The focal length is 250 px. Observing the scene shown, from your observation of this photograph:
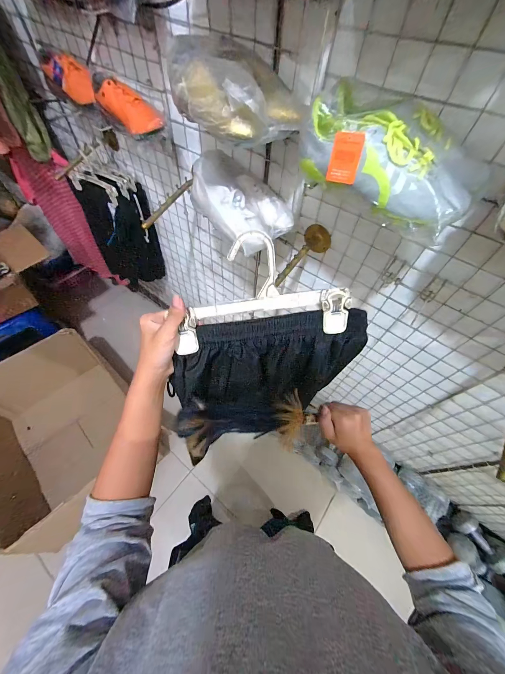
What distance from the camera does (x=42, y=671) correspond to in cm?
17.3

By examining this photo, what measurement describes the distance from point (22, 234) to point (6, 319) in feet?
1.312

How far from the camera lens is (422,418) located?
2.868 ft

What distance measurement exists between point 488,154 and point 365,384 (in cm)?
73.1

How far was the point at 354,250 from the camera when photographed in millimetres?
617

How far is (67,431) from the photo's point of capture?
1.388 m

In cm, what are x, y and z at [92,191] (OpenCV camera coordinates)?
(-63.2, -57.2, 99.5)

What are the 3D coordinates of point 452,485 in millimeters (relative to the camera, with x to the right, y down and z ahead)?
(824, 614, 1039)

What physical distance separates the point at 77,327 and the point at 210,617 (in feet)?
6.360

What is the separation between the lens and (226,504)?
117.6cm

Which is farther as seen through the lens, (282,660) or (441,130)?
(441,130)

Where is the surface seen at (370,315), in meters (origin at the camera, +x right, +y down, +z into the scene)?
(0.336, -0.061, 0.718)

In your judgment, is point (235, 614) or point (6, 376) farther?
point (6, 376)

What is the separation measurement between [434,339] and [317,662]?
0.661 meters

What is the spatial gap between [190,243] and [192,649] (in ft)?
3.520

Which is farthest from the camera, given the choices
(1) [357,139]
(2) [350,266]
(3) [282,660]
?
(2) [350,266]

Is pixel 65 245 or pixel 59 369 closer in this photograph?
pixel 59 369

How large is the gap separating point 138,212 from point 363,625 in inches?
45.66

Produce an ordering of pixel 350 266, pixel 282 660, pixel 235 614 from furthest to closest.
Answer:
pixel 350 266 → pixel 235 614 → pixel 282 660

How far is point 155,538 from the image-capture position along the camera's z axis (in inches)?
41.01

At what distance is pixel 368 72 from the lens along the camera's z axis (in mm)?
398

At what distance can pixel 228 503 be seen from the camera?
117.7cm

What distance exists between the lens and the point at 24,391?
1.225 m
